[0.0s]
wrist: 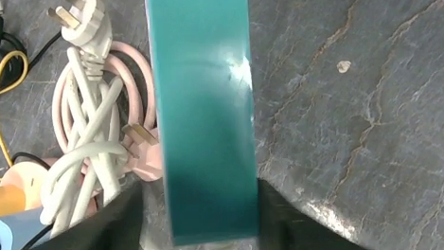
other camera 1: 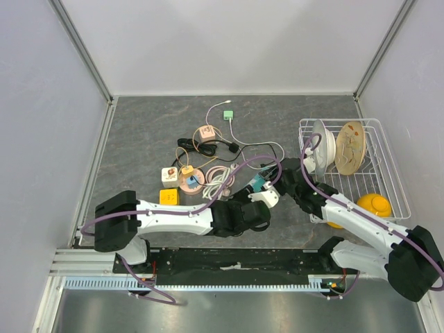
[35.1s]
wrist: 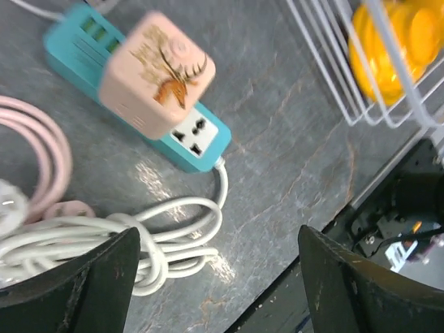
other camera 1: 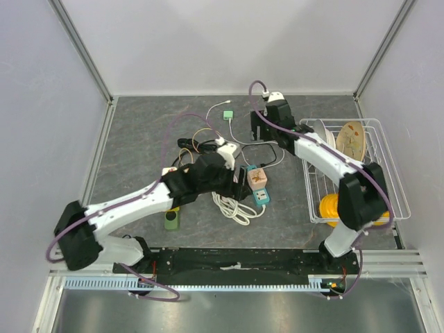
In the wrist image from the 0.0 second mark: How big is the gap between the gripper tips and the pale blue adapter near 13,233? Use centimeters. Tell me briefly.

Something like 17.5 centimeters.

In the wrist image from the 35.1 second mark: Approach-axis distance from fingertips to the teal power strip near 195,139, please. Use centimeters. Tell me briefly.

13.2 centimeters ahead.

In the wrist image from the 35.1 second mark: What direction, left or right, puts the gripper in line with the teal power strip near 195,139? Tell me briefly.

Left, as far as I can tell.

